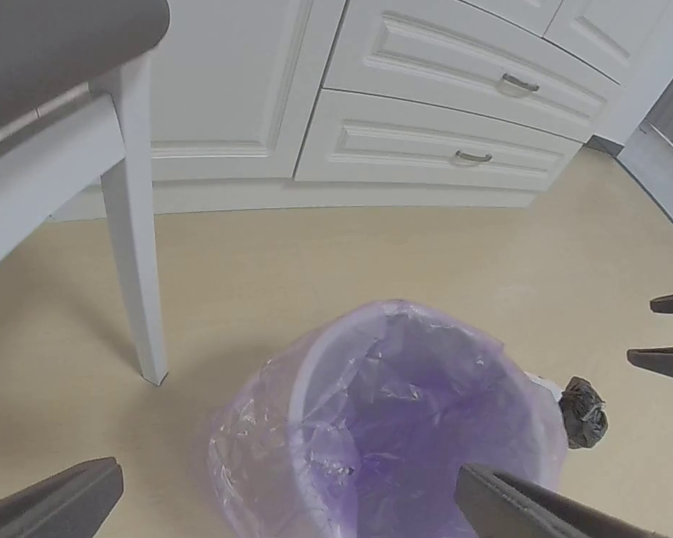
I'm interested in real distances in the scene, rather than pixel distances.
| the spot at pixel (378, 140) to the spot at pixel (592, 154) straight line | 1930 mm. |
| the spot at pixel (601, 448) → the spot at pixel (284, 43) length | 909 mm. |
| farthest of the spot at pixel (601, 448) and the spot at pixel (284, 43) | The spot at pixel (601, 448). |
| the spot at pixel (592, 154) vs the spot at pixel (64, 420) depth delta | 1542 mm. |
